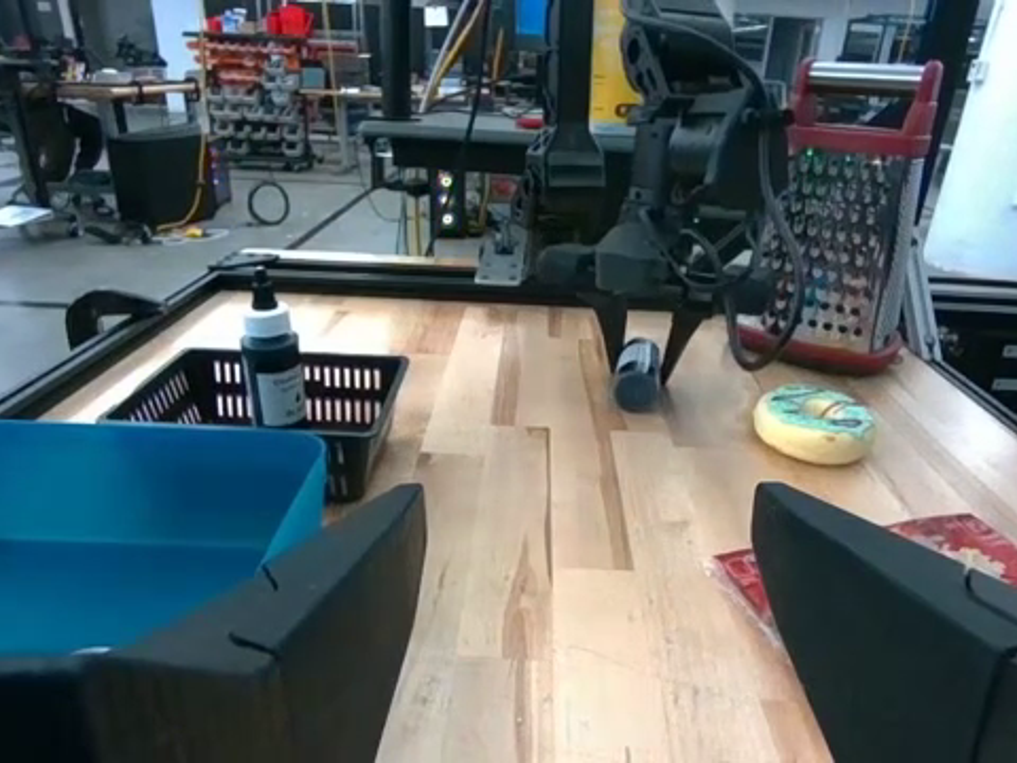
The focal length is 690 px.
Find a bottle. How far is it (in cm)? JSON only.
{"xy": [274, 371], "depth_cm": 41.9}
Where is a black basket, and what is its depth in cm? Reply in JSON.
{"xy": [193, 393], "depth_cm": 46.0}
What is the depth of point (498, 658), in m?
0.30
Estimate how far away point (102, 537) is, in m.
0.35
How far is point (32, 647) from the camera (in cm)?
29.3
